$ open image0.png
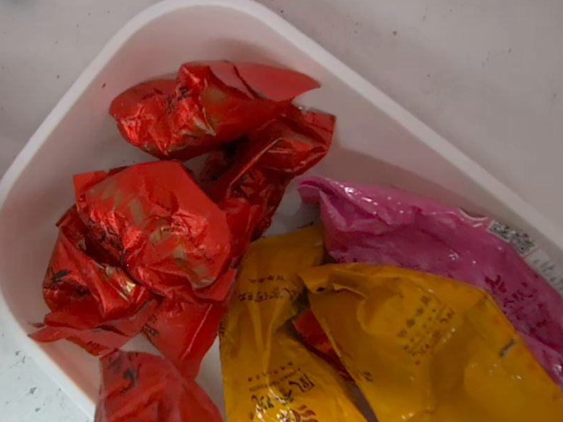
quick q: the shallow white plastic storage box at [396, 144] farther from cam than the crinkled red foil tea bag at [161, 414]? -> Yes.
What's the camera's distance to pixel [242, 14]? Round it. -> Approx. 8 inches.
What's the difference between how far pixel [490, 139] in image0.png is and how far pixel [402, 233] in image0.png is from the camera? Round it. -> Approx. 3 inches.
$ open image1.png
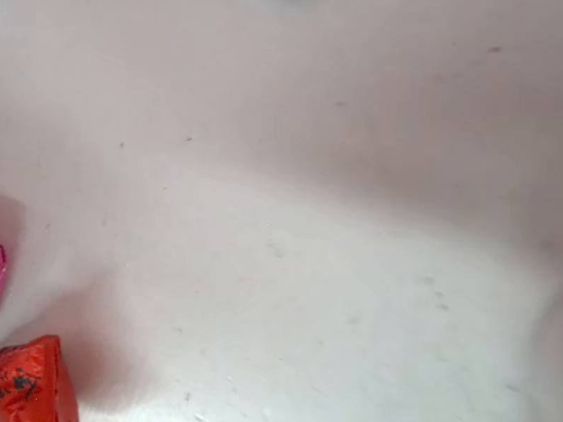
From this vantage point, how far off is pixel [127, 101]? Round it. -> Approx. 9 inches.
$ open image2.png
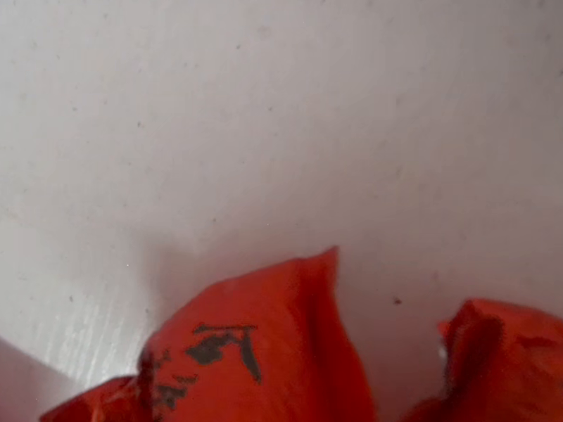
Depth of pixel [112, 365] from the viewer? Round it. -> Approx. 5 inches.
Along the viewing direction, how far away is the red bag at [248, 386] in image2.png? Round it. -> Approx. 3 inches.
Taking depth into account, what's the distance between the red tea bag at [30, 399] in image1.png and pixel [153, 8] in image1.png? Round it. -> Approx. 7 inches.
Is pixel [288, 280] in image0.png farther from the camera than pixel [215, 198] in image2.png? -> Yes.
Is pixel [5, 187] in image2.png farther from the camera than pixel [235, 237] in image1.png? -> No.
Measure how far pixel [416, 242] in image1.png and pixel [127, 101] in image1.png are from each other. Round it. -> Approx. 6 inches.
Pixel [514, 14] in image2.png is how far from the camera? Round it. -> Approx. 4 inches.
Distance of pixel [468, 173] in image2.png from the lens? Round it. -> Approx. 5 inches.
